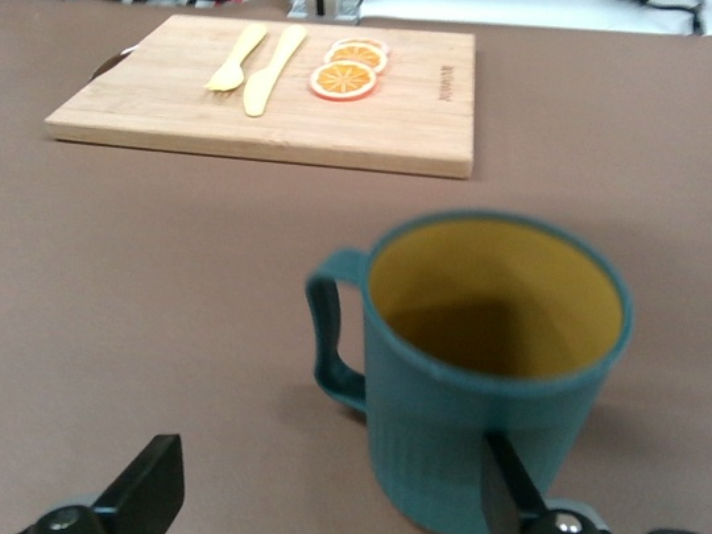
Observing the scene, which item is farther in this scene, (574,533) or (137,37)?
(137,37)

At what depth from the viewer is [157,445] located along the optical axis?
14.2 cm

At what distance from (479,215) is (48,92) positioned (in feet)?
1.500

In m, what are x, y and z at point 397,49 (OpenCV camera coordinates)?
(0.040, -0.209, 0.491)

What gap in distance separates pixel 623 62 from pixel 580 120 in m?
0.142

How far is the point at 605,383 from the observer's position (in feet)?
0.804

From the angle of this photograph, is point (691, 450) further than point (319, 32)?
No

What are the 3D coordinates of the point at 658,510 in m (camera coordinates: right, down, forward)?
(0.122, 0.099, 0.202)

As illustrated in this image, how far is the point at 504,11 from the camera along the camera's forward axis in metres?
0.637

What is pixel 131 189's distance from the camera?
361 mm

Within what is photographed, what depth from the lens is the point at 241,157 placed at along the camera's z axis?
0.386 meters

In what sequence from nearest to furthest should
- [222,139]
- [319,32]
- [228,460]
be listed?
[228,460], [222,139], [319,32]

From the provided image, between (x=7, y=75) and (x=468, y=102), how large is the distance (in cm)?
43.8

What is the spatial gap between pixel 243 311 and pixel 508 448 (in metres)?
0.176

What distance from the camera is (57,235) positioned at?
0.325 m

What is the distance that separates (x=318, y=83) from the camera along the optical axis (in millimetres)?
427

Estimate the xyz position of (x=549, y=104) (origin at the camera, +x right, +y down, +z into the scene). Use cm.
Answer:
(17.0, -14.2, 44.6)

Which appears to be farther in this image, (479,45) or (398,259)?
(479,45)

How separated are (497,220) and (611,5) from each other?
0.645 meters

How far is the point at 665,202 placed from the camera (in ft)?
1.137

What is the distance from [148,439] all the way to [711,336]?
0.285 metres

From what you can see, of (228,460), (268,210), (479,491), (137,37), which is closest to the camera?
(479,491)

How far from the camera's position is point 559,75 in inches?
19.18
